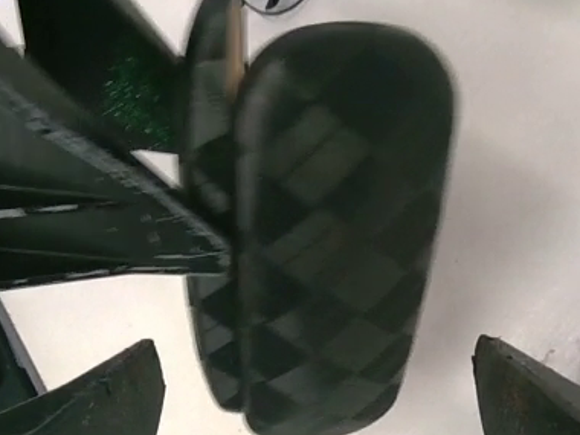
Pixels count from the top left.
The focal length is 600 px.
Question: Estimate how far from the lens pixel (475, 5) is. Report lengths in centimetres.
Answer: 30.2 centimetres

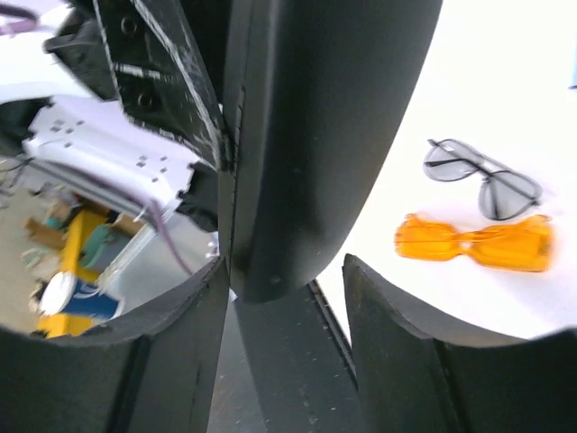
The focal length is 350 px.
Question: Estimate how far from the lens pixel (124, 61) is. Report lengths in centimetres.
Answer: 14.6 centimetres

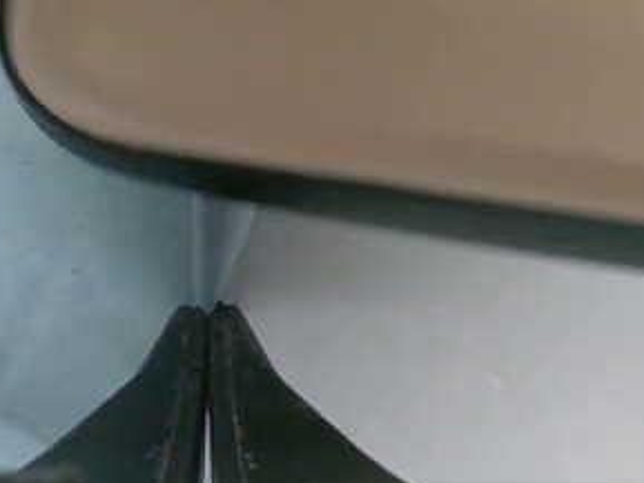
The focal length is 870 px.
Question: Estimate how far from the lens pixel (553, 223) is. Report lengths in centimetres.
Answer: 10.3 centimetres

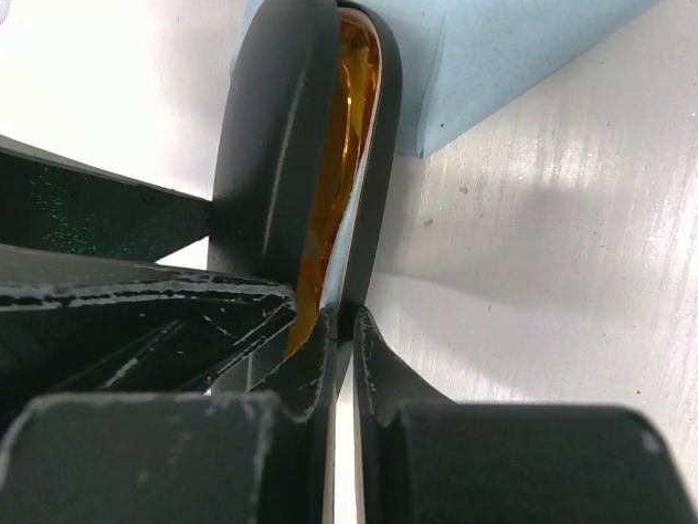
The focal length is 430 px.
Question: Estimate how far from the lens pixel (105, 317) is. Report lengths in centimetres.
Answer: 8.6 centimetres

